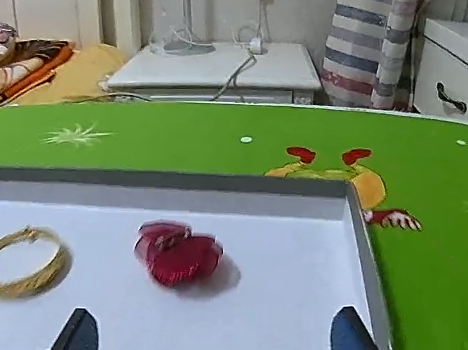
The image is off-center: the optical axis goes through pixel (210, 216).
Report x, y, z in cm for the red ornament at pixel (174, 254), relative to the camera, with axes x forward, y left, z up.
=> (22.8, 2.1, -2.4)
